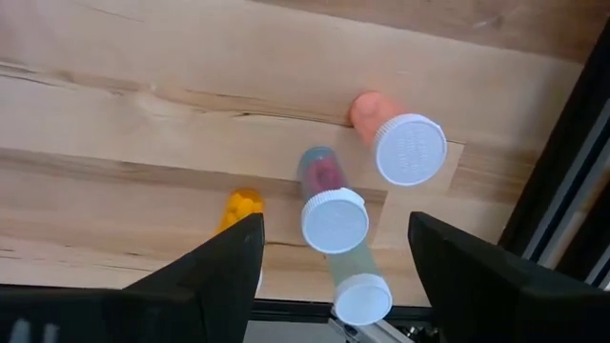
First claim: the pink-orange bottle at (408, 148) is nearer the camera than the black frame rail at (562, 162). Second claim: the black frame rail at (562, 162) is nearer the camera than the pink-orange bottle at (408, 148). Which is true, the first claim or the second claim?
the first claim
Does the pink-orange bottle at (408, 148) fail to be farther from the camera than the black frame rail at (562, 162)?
yes
